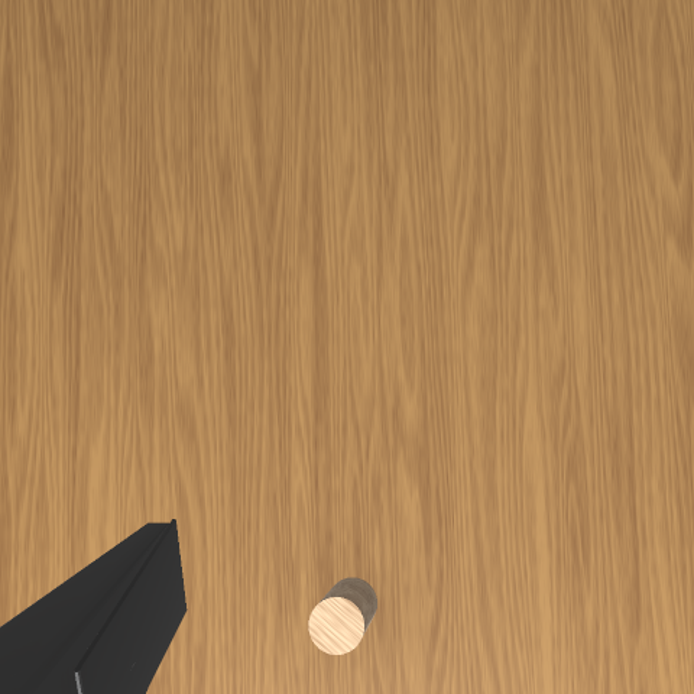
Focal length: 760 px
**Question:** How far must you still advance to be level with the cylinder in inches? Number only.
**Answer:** 8.5

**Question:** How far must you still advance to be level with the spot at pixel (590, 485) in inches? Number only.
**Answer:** 10.7

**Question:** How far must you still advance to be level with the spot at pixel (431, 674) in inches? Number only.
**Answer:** 9.4

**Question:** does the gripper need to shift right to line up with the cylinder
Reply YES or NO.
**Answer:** NO.

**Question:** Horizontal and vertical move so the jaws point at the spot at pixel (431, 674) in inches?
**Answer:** left 0.2 / down 8.9

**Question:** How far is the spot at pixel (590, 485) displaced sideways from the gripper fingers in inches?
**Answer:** right 3.2

